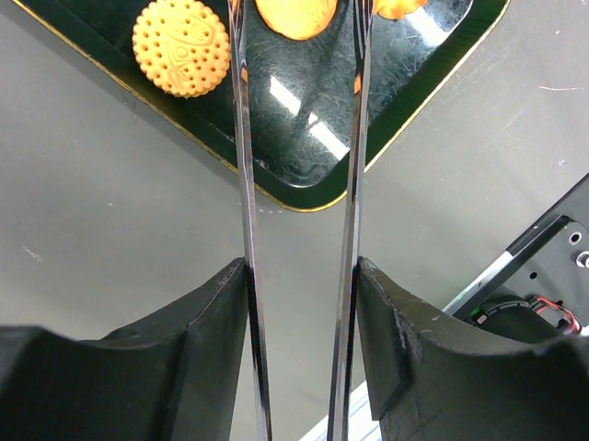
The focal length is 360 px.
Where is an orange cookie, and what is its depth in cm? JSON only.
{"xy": [180, 40], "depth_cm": 18.0}
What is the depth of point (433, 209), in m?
0.251
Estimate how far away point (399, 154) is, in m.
0.234
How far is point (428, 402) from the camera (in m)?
0.062
